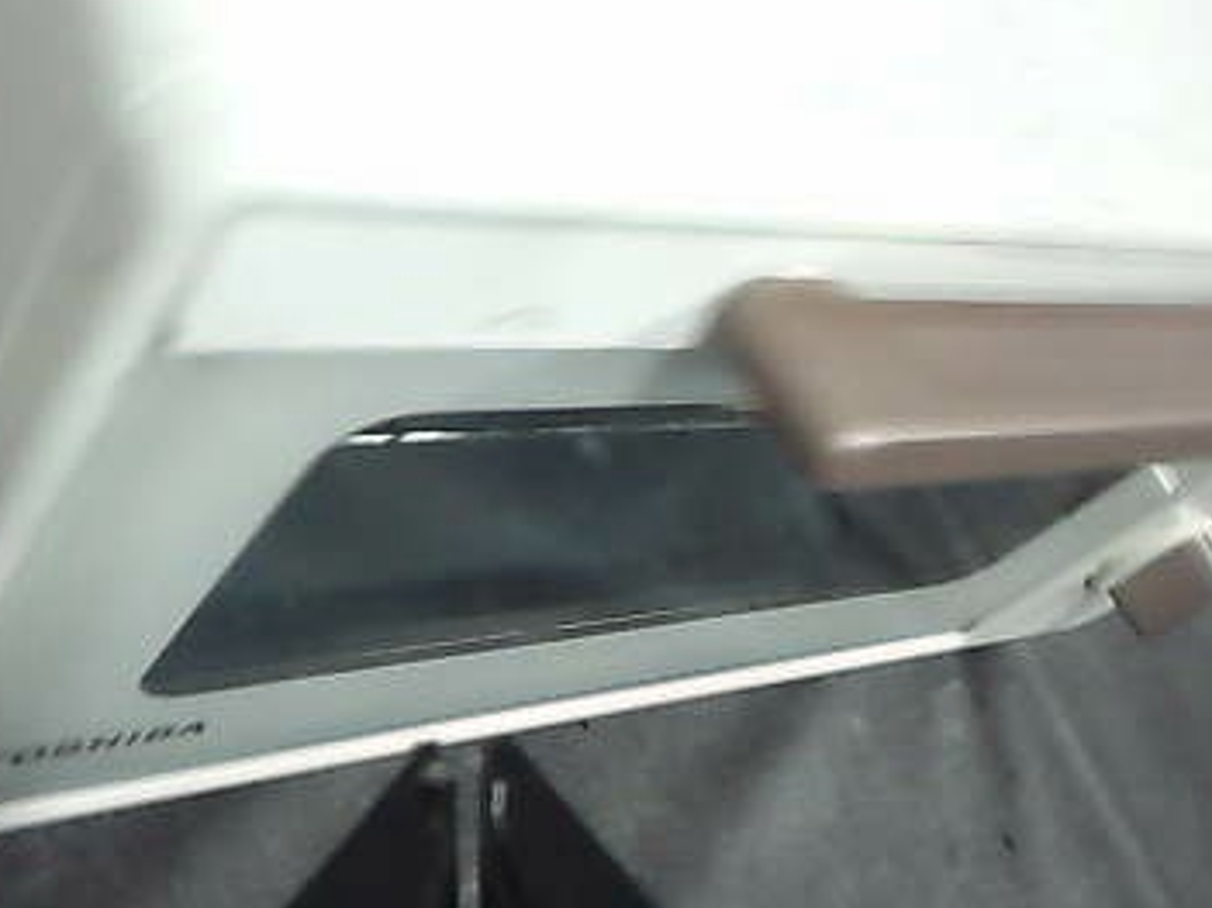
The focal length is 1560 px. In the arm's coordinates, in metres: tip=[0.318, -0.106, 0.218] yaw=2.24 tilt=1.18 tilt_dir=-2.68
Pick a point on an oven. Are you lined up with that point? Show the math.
Oven: pixel (481, 170)
Spot straight below the gripper: below the image
Gap right in the image ≈ -0.006 m
Gap up in the image ≈ 0.055 m
Image right, in the arm's axes = (cos(yaw), sin(yaw)) = (cos(2.24), sin(2.24)) = (-0.620, 0.784)
Image up, in the arm's axes = (-sin(yaw), cos(yaw)) = (-0.784, -0.620)
Move = gap right × image right + gap up × image up = -0.006 × (-0.620, 0.784) + 0.055 × (-0.784, -0.620) = (-0.039, -0.039) m
New position = tip + move = (0.318, -0.106) + (-0.039, -0.039) = (0.279, -0.145) m
Length of the move = √((-0.039)² + (-0.039)²) = 0.055 m
Lined up (within 0.02 m)? 0.055 ≥ 0.02, so no
